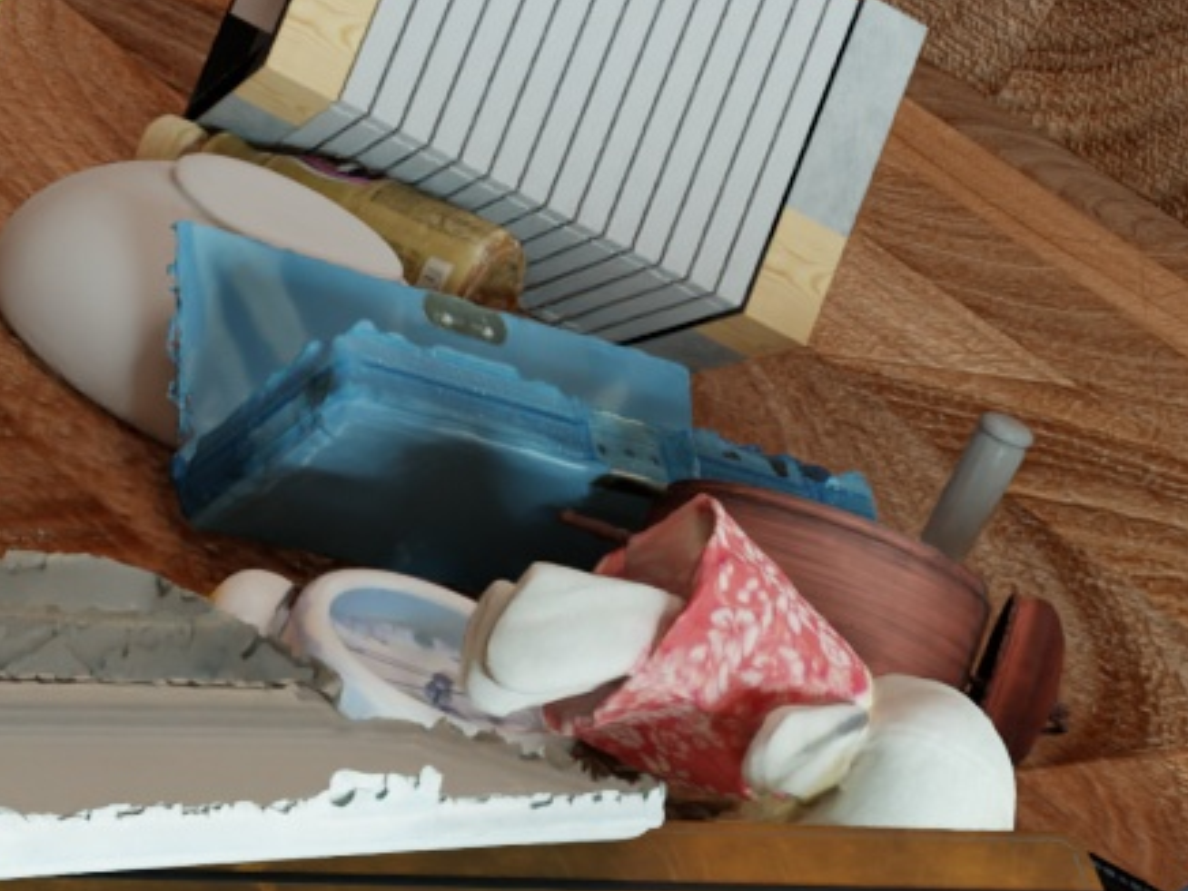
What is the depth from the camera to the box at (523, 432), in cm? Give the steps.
Edges: (174, 316), (876, 513)
Real size parallel to the image plane: about 23.5 cm
Size in pixels = sqrt((876 - 174)^2 + (513 - 316)^2) = 729 px
Focal length: about 2500 px
Depth = focal length * real size / size in pixels = 2500 * 23.5 / 729 = 80.6 cm
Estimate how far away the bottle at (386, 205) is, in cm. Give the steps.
Edges: (152, 119), (522, 292)
Real size parallel to the image plane: about 16.3 cm
Size in pixels = sqrt((522 - 152)^2 + (292 - 119)^2) = 408 px
Depth = focal length * real size / size in pixels = 2500 * 16.3 / 408 = 99.9 cm
